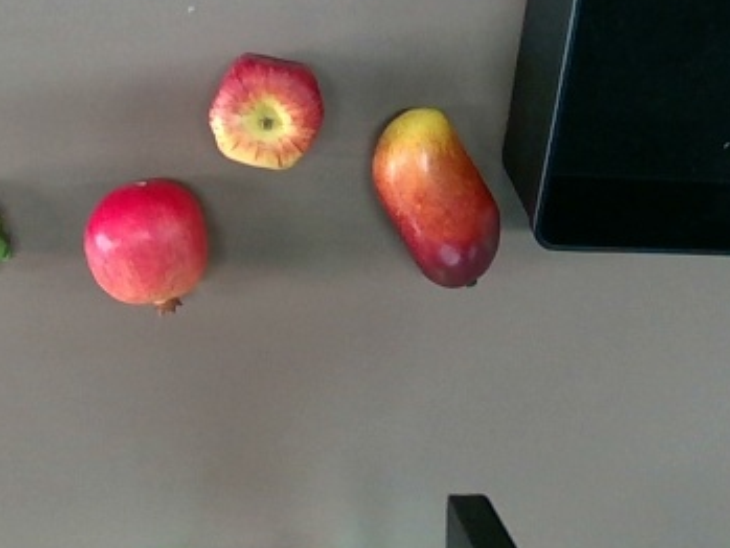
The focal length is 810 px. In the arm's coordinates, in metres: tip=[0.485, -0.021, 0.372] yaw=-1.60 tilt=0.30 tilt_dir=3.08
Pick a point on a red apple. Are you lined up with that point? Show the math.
Red apple: pixel (268, 97)
Where the gripper would land: (248, 106)
Offset right in the image ≈ 0.012 m
Offset up in the image ≈ 0.004 m
Image right, in the arm's axes = (cos(yaw), sin(yaw)) = (cos(-1.60), sin(-1.60)) = (-0.029, -1.000)
Image up, in the arm's axes = (-sin(yaw), cos(yaw)) = (1.000, -0.029)
Move = offset right · image right + offset up · image up = 0.012 · (-0.029, -1.000) + 0.004 · (1.000, -0.029) = (0.004, -0.012) m
New position = tip + move = (0.485, -0.021) + (0.004, -0.012) = (0.489, -0.033) m
Length of the move = √(0.004² + (-0.012)²) = 0.013 m
Lined up (within 0.02 m)? 0.013 < 0.02, so yes
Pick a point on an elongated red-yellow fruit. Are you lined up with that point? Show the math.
Elongated red-yellow fruit: pixel (431, 189)
Where the gripper would land: (248, 106)
Offset right in the image ≈ 0.109 m
Offset up in the image ≈ -0.056 m
Image right, in the arm's axes = (cos(yaw), sin(yaw)) = (cos(-1.60), sin(-1.60)) = (-0.029, -1.000)
Image up, in the arm's axes = (-sin(yaw), cos(yaw)) = (1.000, -0.029)
Move = offset right · image right + offset up · image up = 0.109 · (-0.029, -1.000) + (-0.056) · (1.000, -0.029) = (-0.059, -0.107) m
New position = tip + move = (0.485, -0.021) + (-0.059, -0.107) = (0.426, -0.128) m
Length of the move = √((-0.059)² + (-0.107)²) = 0.122 m
Lined up (within 0.02 m)? 0.122 ≥ 0.02, so no
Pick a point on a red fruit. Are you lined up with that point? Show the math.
Red fruit: pixel (147, 226)
Where the gripper would land: (248, 106)
Offset right in the image ≈ -0.062 m
Offset up in the image ≈ -0.073 m
Image right, in the arm's axes = (cos(yaw), sin(yaw)) = (cos(-1.60), sin(-1.60)) = (-0.029, -1.000)
Image up, in the arm's axes = (-sin(yaw), cos(yaw)) = (1.000, -0.029)
Move = offset right · image right + offset up · image up = -0.062 · (-0.029, -1.000) + (-0.073) · (1.000, -0.029) = (-0.071, 0.064) m
New position = tip + move = (0.485, -0.021) + (-0.071, 0.064) = (0.414, 0.043) m
Length of the move = √((-0.071)² + 0.064²) = 0.096 m
Lined up (within 0.02 m)? 0.096 ≥ 0.02, so no
